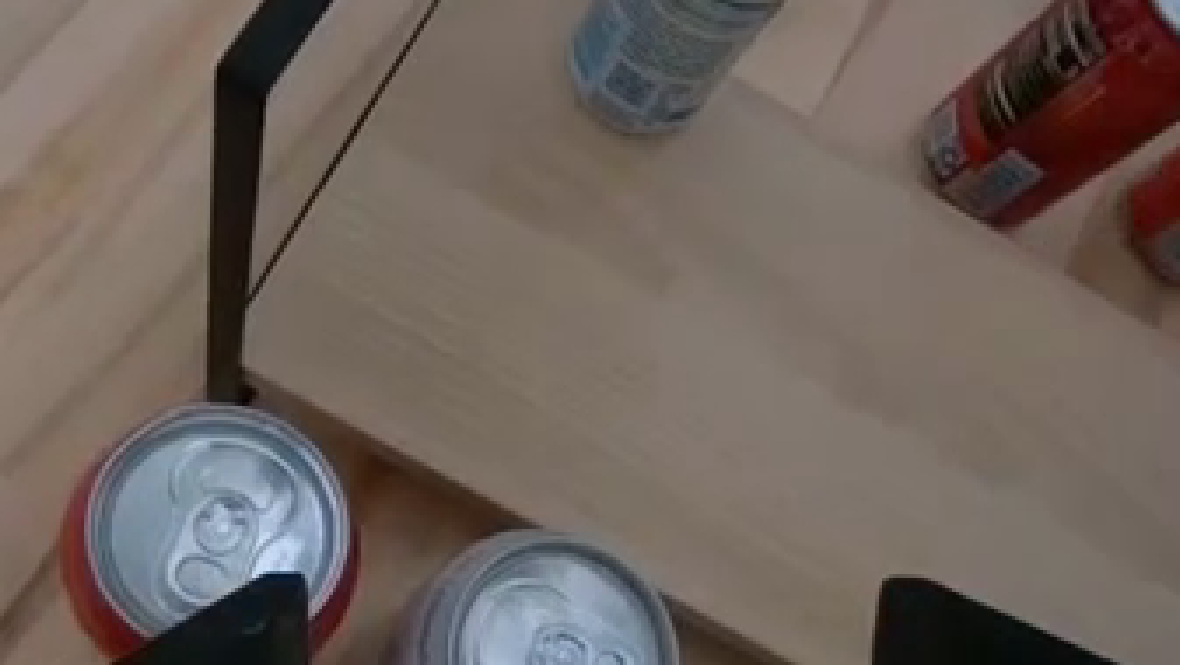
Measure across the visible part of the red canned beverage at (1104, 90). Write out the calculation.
Physical size ≈ 6.1 cm
Endpoints: (1040, 18), (1147, 138)
Size in pixels = √((1147 - 1040)² + (138 - 18)²) = 161 px
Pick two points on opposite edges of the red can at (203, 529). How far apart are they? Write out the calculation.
Physical size ≈ 6.1 cm
Endpoints: (60, 535), (351, 524)
Size in pixels = √((351 - 60)² + (535 - 524)²) = 291 px
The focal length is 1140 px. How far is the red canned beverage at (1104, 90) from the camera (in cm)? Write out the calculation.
Distance = focal length · physical size / size in pixels = 1140 · 6.1 / 161 = 43.2 cm
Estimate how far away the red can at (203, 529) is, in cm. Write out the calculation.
Distance = focal length · physical size / size in pixels = 1140 · 6.1 / 291 = 23.9 cm
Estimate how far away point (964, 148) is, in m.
0.47
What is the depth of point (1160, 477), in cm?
42.6
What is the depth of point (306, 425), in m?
0.38
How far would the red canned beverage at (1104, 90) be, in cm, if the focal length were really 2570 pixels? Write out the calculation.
Distance = focal length · physical size / size in pixels = 2570 · 6.1 / 161 = 97.4 cm
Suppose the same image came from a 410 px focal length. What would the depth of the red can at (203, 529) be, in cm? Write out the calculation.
Distance = focal length · physical size / size in pixels = 410 · 6.1 / 291 = 8.6 cm
